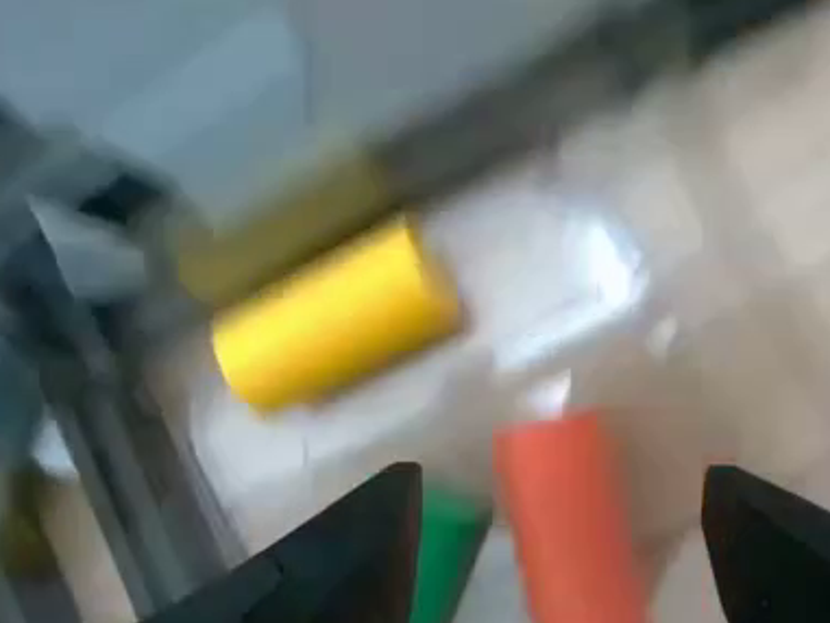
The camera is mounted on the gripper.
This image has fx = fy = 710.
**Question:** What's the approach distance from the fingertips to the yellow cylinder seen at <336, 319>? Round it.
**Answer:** About 3 in along the axis.

